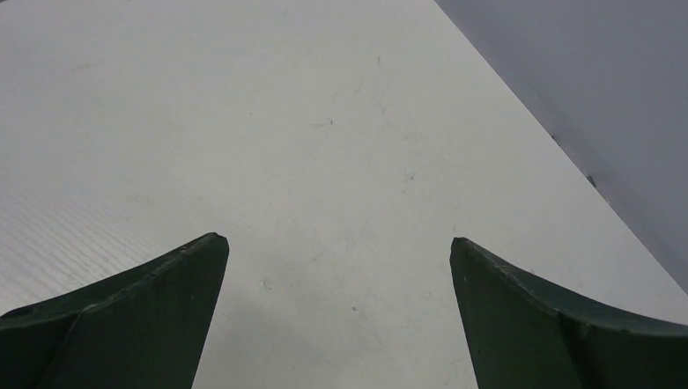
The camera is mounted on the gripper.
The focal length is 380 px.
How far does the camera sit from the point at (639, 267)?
Approximately 59.9 centimetres

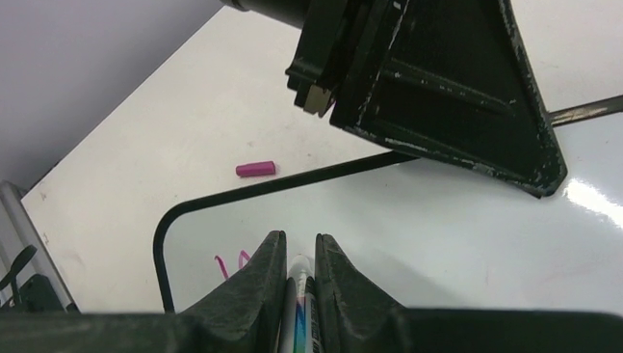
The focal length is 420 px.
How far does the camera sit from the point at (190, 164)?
Approximately 46.2 centimetres

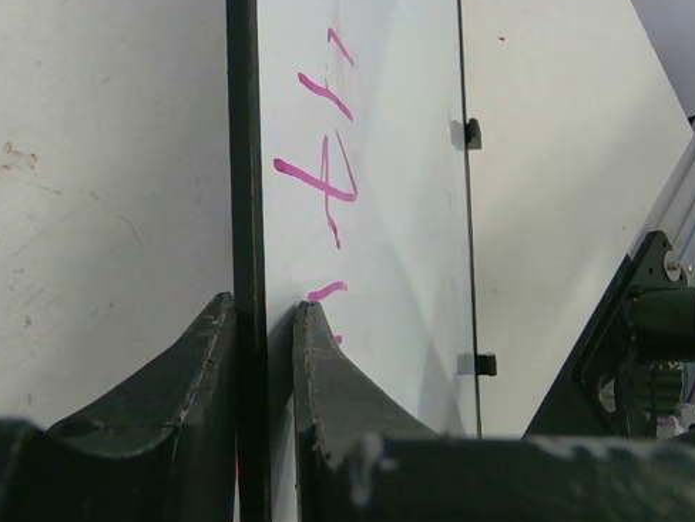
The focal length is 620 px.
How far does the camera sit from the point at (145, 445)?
Approximately 6.1 centimetres

